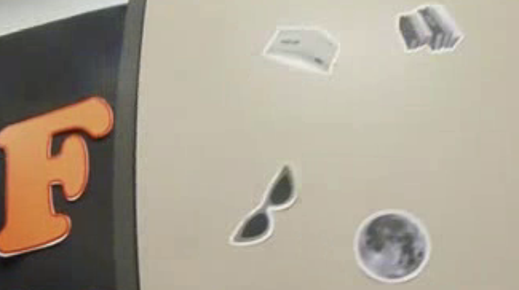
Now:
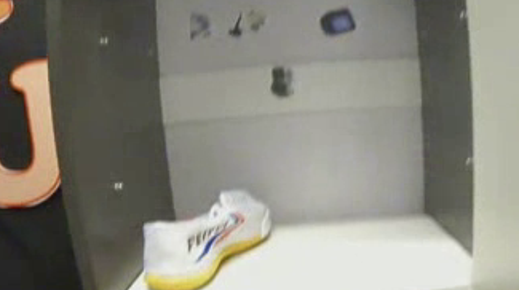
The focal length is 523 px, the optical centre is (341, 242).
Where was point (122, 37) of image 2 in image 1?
out of view
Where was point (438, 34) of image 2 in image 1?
out of view
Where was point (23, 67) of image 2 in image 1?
out of view
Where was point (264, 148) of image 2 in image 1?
out of view
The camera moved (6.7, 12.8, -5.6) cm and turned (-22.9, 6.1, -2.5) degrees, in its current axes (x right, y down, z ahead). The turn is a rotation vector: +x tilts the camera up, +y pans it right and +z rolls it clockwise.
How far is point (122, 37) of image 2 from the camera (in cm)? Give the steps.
Same point in image 1: out of view, so can't triangulate
Depth ≈ 48.0 cm
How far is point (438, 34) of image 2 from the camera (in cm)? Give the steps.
Same point in image 1: out of view, so can't triangulate
Depth ≈ 52.1 cm
